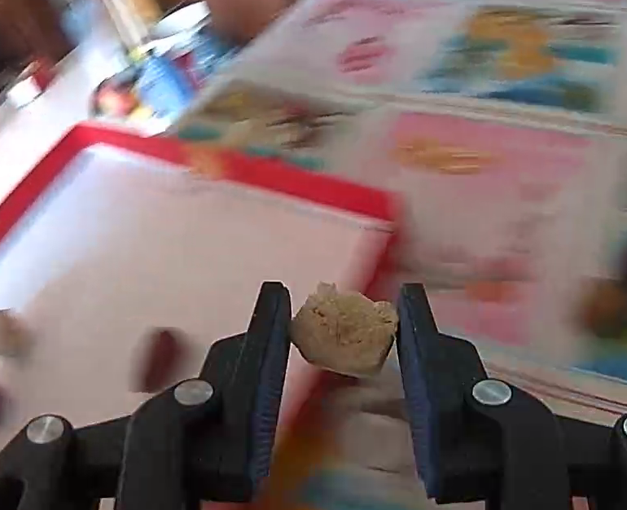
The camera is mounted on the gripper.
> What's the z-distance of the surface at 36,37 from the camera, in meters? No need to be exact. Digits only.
2.87
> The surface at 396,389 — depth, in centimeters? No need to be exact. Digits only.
19
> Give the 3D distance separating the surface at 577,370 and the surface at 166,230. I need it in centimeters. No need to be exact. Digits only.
22
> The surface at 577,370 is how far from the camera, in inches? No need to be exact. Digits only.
7
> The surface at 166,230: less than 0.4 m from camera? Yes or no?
Yes.
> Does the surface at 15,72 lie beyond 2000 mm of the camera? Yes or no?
Yes.
